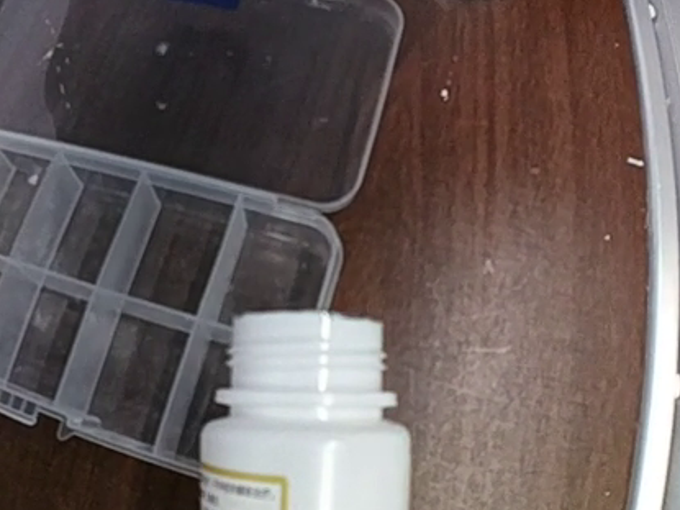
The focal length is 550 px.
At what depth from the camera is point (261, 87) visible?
16.0cm

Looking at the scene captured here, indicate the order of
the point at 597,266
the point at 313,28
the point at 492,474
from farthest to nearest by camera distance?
the point at 313,28 > the point at 597,266 > the point at 492,474

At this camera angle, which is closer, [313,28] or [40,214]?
[40,214]

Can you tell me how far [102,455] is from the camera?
12.1 centimetres

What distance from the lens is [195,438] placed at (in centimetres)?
12.3

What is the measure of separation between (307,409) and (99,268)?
88 mm

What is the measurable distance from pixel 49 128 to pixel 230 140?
58mm

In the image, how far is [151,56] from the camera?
16.2 cm

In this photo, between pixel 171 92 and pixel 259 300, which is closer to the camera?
pixel 259 300

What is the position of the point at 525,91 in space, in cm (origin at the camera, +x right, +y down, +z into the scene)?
(6.1, -5.4, 17.0)

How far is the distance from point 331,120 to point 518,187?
58mm

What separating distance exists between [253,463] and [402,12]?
0.518ft

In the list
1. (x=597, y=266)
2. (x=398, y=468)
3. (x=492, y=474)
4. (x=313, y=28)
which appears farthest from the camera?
(x=313, y=28)

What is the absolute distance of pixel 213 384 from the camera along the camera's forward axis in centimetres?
12.8

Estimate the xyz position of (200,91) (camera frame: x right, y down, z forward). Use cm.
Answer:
(-4.1, -5.0, 15.8)

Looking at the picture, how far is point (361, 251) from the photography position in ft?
0.475

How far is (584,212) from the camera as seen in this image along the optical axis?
15.6 cm

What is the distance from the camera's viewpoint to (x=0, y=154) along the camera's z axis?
0.450ft

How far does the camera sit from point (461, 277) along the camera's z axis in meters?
0.145

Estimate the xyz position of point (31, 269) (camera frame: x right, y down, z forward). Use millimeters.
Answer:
(-83, 3, 133)

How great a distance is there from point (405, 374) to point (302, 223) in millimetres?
45

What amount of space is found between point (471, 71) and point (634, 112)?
2.45 inches

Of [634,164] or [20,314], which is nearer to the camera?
[20,314]
